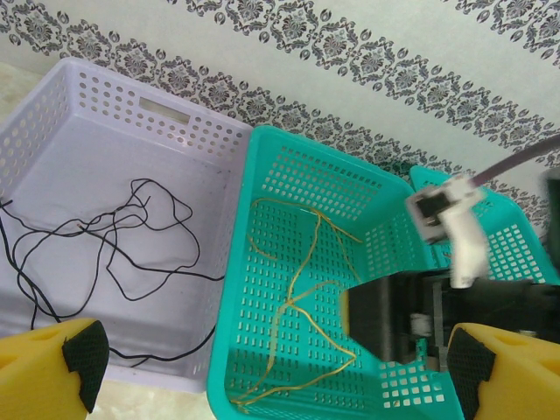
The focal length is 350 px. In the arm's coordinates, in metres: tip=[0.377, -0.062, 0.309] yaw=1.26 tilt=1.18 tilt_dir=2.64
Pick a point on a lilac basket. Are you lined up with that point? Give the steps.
Lilac basket: at (52, 105)
Going straight down, the gripper lands: below the picture
Offset right in the picture ≈ -0.182 m
Offset up in the picture ≈ 0.323 m
Picture right, in the arm's axes = (cos(yaw), sin(yaw)) = (cos(1.26), sin(1.26)) = (0.306, 0.952)
Picture up, in the arm's axes = (-sin(yaw), cos(yaw)) = (-0.952, 0.306)
Move = offset right · picture right + offset up · picture up = -0.182 · (0.306, 0.952) + 0.323 · (-0.952, 0.306) = (-0.363, -0.074) m
Target = tip + move = (0.377, -0.062) + (-0.363, -0.074) = (0.014, -0.136) m
Length of the move = √((-0.363)² + (-0.074)²) = 0.370 m
Lined up (within 0.02 m)? 0.370 ≥ 0.02, so no
